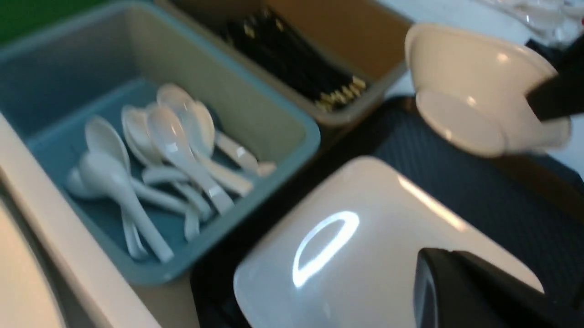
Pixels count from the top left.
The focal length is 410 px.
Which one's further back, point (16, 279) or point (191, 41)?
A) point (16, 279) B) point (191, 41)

B)

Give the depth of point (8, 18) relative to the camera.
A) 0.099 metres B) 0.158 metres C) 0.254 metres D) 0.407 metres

D)

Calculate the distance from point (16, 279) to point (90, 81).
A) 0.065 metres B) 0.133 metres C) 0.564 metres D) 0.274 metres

D)

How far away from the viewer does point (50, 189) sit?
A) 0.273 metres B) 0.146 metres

A)

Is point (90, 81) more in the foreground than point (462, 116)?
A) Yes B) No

B)

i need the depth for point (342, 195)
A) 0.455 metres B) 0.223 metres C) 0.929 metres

A)

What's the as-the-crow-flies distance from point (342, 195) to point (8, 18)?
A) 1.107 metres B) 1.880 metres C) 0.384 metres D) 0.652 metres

C)

